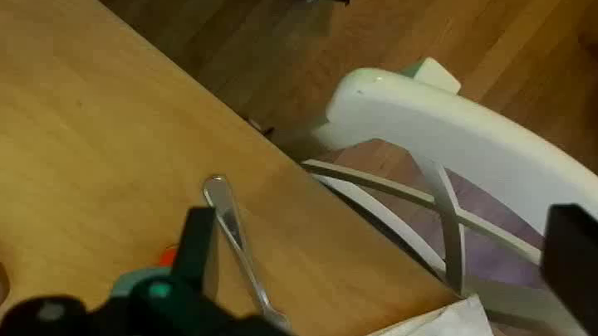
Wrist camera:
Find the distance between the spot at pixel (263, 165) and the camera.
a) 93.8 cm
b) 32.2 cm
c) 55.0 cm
c
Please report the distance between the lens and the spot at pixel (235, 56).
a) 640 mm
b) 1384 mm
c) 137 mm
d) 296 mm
b
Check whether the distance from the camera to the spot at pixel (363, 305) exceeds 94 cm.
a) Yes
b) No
b
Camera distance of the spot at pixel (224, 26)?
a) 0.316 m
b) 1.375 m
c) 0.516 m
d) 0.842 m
b
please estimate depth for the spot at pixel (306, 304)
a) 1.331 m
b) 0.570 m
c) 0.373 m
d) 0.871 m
b
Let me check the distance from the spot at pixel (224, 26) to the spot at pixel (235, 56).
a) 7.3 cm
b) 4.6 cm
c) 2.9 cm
a
